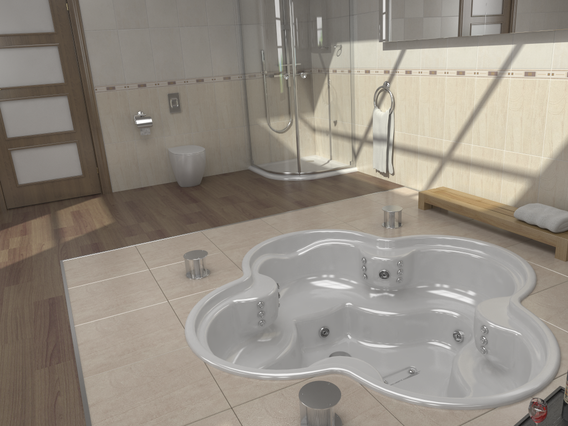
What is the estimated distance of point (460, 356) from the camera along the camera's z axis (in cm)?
275

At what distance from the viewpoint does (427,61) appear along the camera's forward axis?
13.3 ft

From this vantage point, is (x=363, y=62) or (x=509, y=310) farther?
(x=363, y=62)

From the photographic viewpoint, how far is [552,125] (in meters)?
3.18

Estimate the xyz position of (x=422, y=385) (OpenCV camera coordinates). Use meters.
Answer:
(0.82, 1.02, 2.90)

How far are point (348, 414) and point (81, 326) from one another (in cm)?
148

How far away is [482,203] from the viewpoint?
3.57 meters

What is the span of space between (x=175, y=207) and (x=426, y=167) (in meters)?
2.27

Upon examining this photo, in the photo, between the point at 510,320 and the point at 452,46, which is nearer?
the point at 510,320

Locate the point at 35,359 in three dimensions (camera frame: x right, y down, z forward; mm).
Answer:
(-1153, 677, 2280)

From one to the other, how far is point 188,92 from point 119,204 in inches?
55.4

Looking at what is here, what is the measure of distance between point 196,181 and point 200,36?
1498mm

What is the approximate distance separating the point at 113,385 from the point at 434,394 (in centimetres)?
178

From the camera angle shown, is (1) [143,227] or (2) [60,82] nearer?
(1) [143,227]

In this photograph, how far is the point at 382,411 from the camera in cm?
181

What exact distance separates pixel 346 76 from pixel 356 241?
2.16 metres

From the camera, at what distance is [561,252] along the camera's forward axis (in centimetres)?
292

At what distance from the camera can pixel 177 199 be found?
468 centimetres

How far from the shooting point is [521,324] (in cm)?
238

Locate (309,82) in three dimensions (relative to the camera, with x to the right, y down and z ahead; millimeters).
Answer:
(253, -1277, 4828)

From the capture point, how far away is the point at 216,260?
3.24 metres

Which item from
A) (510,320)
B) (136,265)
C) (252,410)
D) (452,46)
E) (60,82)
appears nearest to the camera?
(252,410)

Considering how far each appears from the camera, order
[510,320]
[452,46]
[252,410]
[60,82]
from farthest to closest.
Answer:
[60,82] → [452,46] → [510,320] → [252,410]
